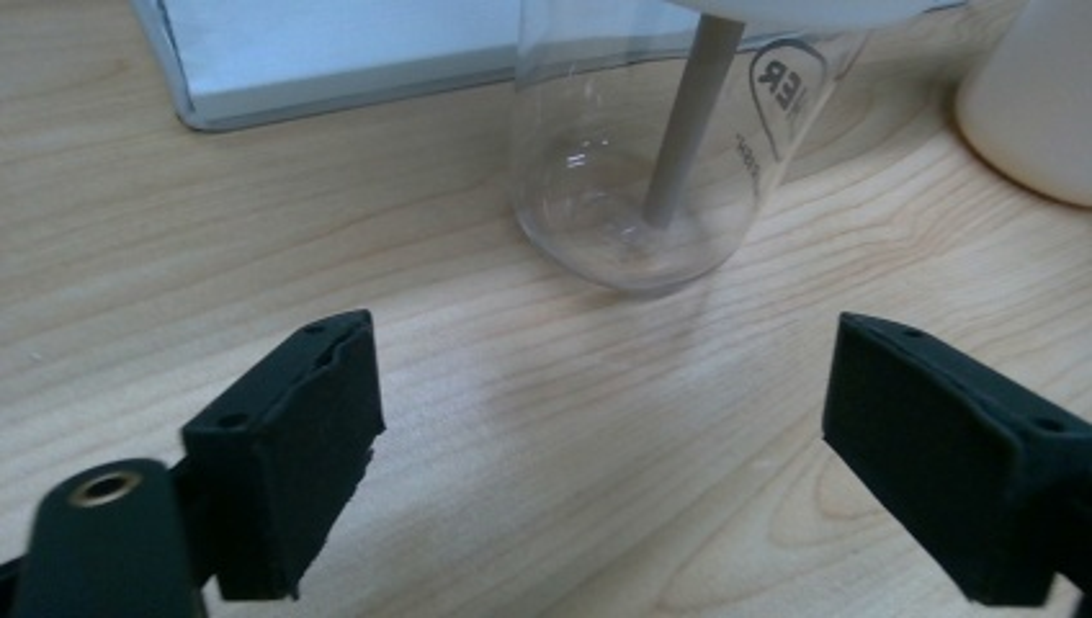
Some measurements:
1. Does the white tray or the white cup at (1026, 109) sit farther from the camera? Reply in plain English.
Of the white tray and the white cup at (1026, 109), the more remote from the camera is the white cup.
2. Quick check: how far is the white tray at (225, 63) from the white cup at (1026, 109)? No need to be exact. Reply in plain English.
The straight-line distance between the white tray at (225, 63) and the white cup at (1026, 109) is 285 mm.
